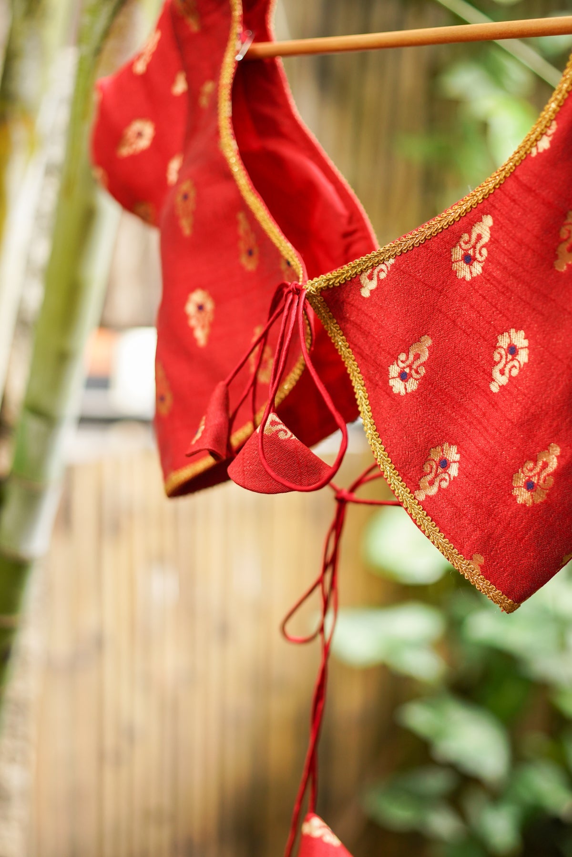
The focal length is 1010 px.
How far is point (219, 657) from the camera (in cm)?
125.2
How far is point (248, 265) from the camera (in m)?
0.470
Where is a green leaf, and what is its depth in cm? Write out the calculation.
Position in the image: (391, 638)
Endpoints: (334, 632), (434, 642)
Apparent size = sqrt((434 - 334)^2 + (642 - 632)^2) = 100 px
True size ≈ 12.0 cm
Depth = focal length * true size / apparent size = 1010 * 12.0 / 100 = 121.2 cm
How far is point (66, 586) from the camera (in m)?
1.107
